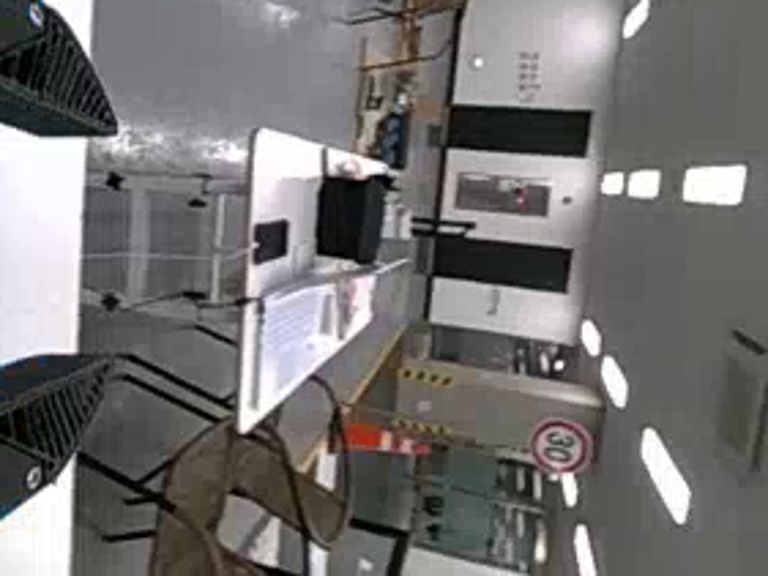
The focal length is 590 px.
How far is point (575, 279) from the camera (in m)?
8.653
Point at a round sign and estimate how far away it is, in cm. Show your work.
Pixel: (558, 446)
Edges: (531, 447), (591, 447)
Span in the image = 591 - 531 = 60 px
True span: about 46.9 cm
Distance from the camera = focal length * true span / span in the image = 590 * 46.9 / 60 = 461.2 cm
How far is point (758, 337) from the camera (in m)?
3.504
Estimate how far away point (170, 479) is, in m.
1.418
